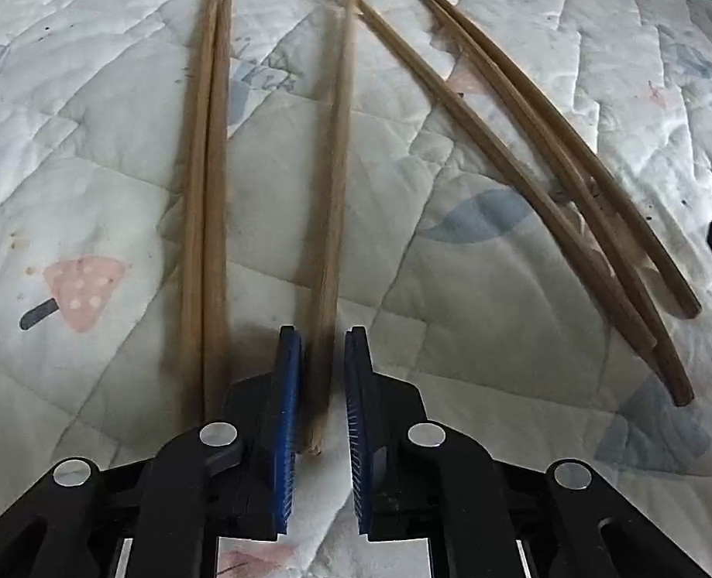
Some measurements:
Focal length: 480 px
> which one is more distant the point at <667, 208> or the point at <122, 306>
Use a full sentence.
Ranking the point at <667, 208> and the point at <122, 306> by depth, the farther comes out as the point at <667, 208>.
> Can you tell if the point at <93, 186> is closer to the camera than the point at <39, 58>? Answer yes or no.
Yes.
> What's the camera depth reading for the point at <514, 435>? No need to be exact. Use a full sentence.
The point at <514, 435> is at a depth of 13 cm.
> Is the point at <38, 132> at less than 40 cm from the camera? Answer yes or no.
Yes.
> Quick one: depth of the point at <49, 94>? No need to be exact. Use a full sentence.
The point at <49, 94> sits 16 cm from the camera.
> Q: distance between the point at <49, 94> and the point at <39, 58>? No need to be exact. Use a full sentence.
The point at <49, 94> and the point at <39, 58> sit about 4 cm from each other.
